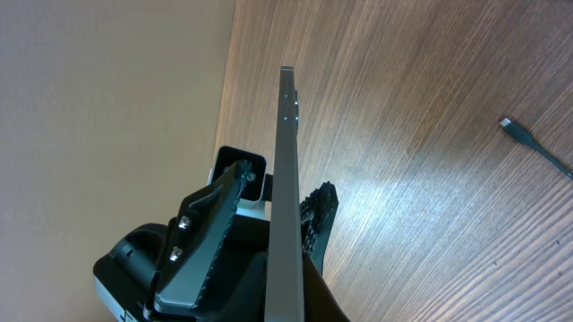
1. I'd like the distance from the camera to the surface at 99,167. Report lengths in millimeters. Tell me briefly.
Along the camera's viewing axis, the surface at 99,167 is 503mm out.
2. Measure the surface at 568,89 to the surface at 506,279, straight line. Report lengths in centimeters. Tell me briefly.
The estimated distance from the surface at 506,279 to the surface at 568,89 is 21.2cm.
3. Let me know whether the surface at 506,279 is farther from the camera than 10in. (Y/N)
Y.
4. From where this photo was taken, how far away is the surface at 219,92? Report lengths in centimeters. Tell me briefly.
The distance from the camera to the surface at 219,92 is 60.3cm.
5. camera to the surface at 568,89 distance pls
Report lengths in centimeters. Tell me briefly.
The estimated depth of the surface at 568,89 from the camera is 25.6cm.
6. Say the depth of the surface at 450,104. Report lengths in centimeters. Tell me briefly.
In this image, the depth of the surface at 450,104 is roughly 32.2cm.
